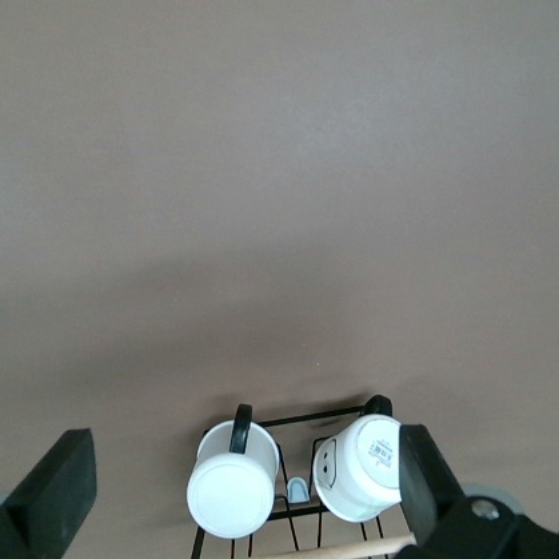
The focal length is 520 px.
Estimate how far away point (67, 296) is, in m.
0.64
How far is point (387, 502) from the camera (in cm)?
50.2
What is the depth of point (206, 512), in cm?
51.5
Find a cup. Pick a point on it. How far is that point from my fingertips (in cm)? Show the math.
Where the fingertips would meet: pixel (248, 435), depth ~ 16.4 cm
Cup: pixel (232, 479), depth ~ 51.2 cm
Ahead = object depth - fingertip depth = 51.2 - 16.4 = 34.8 cm
Right of the fingertips ~ -3.8 cm
Down from the fingertips ~ 17.1 cm
Straight-line distance = sqrt(ahead**2 + right**2 + down**2) = sqrt(34.8**2 + (-3.8)**2 + 17.1**2) = 39.0 cm
